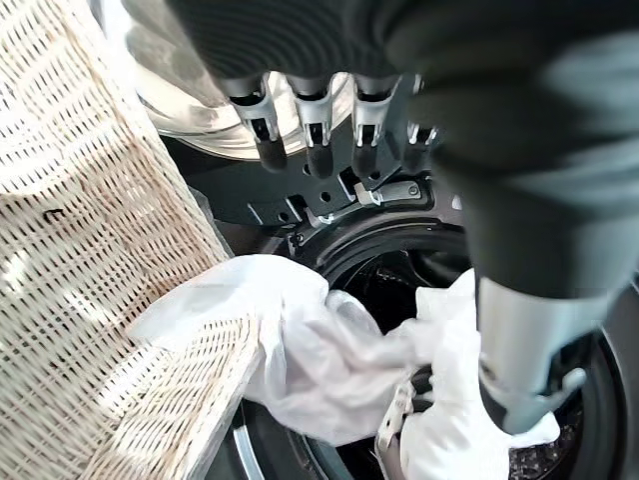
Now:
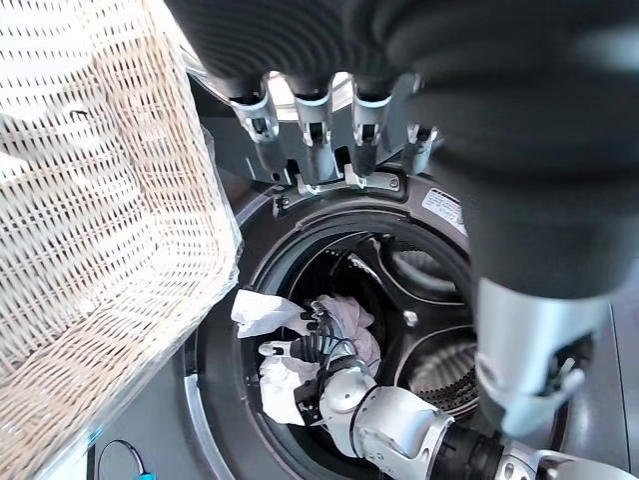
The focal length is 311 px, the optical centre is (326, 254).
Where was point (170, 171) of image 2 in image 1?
[168, 245]
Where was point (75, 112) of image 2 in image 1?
[49, 212]
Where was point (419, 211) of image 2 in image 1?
[450, 214]
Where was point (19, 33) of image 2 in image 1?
out of view
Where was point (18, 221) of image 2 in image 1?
[10, 351]
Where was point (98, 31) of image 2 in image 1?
[55, 118]
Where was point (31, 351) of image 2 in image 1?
out of view
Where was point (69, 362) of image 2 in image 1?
out of view
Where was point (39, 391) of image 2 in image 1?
out of view
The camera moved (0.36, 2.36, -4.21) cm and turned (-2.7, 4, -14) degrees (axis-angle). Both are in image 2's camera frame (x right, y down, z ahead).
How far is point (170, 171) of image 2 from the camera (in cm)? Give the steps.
Same point in image 1: (168, 245)
Lens distortion: small
Without the rotation = (168, 245) rotated by (2.7, -4, 14) degrees = (148, 187)
Shift in x = 148 - 170 = -22 px
Pixels from centre = 148 - 326 = -178 px
Depth = (focal length × move right - pixels from centre × move ahead) / shift = (311 × 0.36 - (-178) × (-4.21)) / (-22) = (111.96 - 749.38) / (-22) = -637.42 / (-22) = 29.0 cm
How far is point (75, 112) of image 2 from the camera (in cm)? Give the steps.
Same point in image 1: (49, 212)
Lens distortion: small
Without the rotation = (49, 212) rotated by (2.7, -4, 14) degrees = (26, 120)
Shift in x = 26 - 75 = -49 px
Pixels from centre = 26 - 326 = -300 px
Depth = (focal length × move right - pixels from centre × move ahead) / shift = (311 × 0.36 - (-300) × (-4.21)) / (-49) = (111.96 - 1263) / (-49) = -1151.04 / (-49) = 23.5 cm
